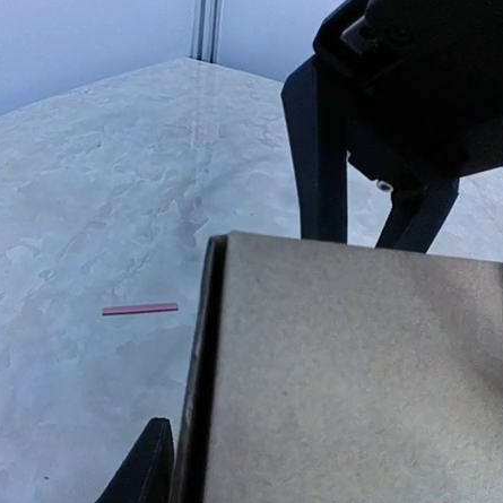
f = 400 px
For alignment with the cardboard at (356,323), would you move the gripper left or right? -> Confirmed: right.
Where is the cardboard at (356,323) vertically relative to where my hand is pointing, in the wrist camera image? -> That's 4.6 cm up, gripper frame.
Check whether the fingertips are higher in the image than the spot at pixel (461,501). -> Yes.
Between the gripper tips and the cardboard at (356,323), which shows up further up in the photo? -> The cardboard at (356,323) is further up in the photo.
